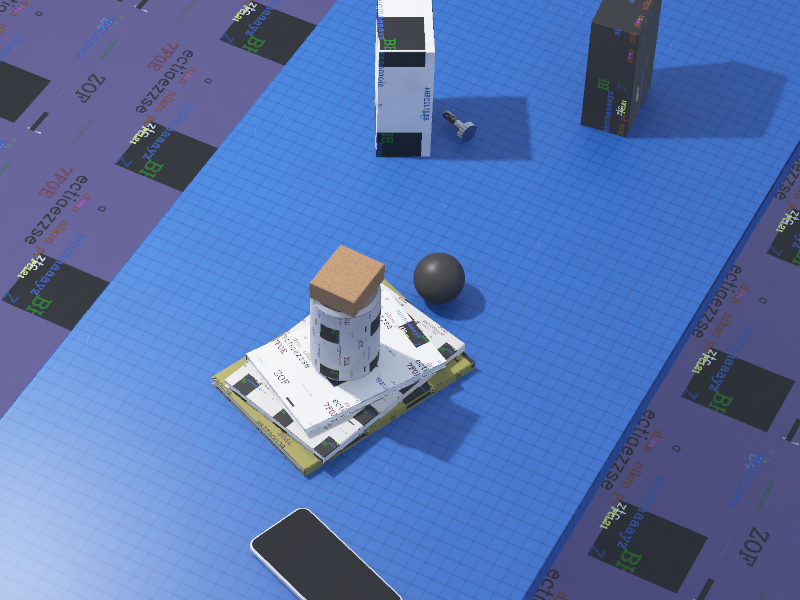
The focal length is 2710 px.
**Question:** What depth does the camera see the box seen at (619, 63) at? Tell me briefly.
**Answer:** Maybe 3.07 meters.

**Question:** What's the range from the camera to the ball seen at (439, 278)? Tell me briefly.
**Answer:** Roughly 2.94 meters from the viewpoint.

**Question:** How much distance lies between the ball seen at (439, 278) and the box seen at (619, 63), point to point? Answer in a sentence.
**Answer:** That's roughly 0.35 meters.

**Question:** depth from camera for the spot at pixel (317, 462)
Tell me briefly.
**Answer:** About 2.82 meters.

